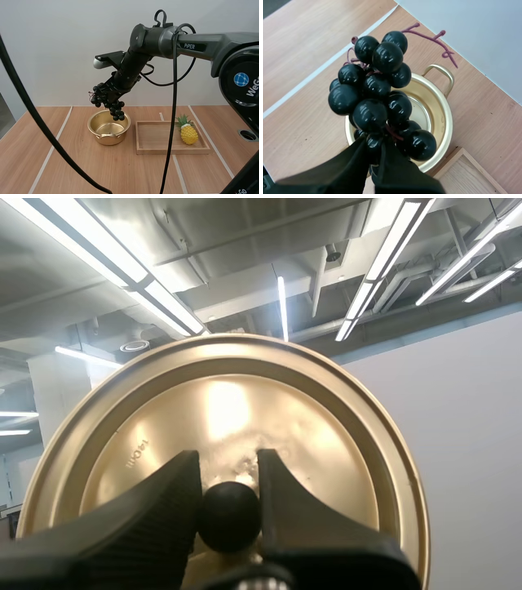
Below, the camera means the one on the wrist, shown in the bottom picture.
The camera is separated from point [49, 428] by 372.7 centimeters.
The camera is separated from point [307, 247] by 244.4 centimeters.
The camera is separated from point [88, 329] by 327.2 centimeters.
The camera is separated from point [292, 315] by 519.0 centimeters.
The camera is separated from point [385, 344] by 542.0 centimeters.
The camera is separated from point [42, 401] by 375.6 centimeters.
